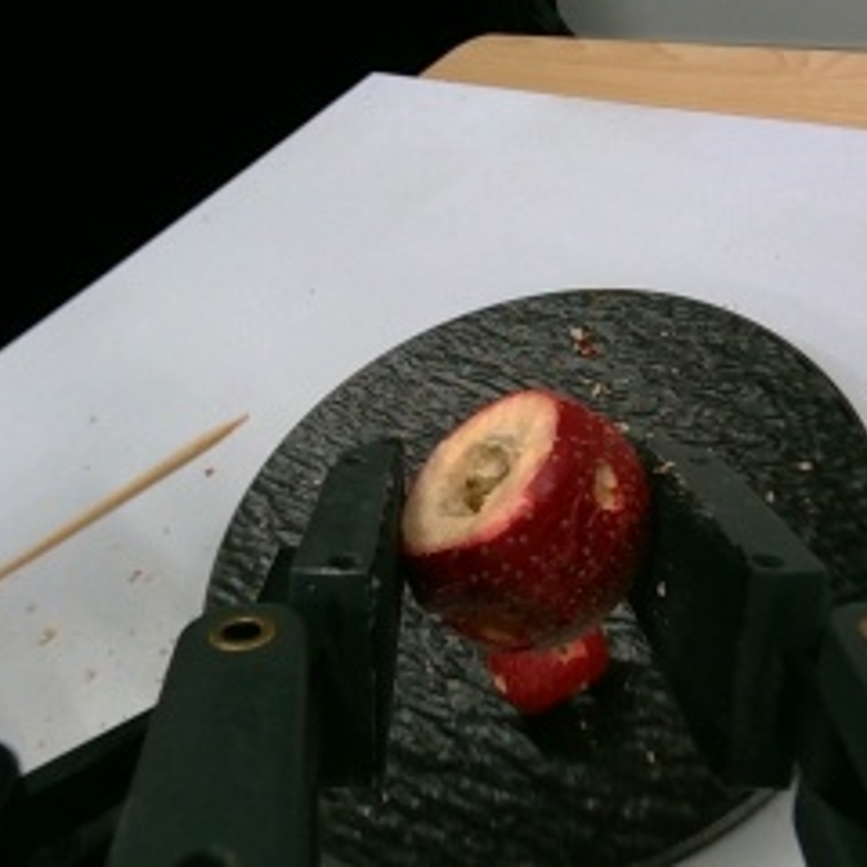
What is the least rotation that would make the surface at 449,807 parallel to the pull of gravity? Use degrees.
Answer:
74
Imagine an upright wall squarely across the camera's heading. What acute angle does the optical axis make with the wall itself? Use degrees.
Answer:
48
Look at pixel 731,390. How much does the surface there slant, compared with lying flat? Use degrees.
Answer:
15
